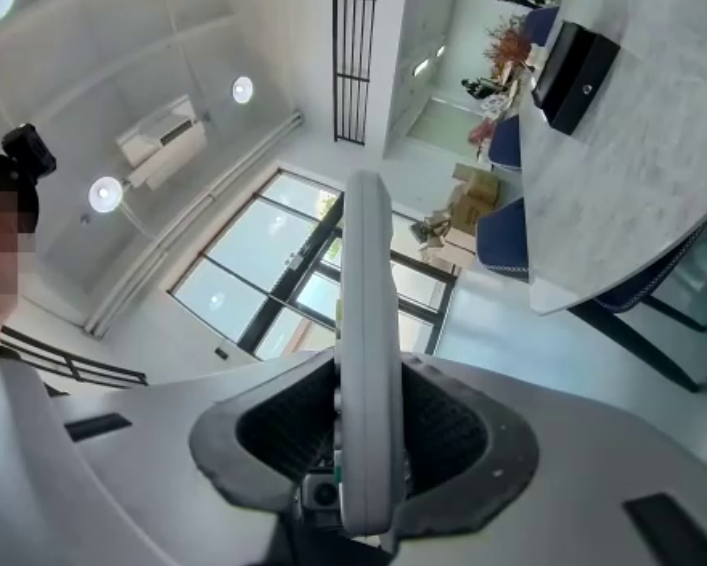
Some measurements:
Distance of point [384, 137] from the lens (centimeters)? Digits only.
434.7
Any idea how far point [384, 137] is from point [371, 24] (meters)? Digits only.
2.162
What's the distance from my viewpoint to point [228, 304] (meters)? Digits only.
3.846
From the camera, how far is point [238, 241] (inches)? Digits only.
167.2
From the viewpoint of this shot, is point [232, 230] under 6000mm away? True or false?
True
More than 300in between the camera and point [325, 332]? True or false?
False
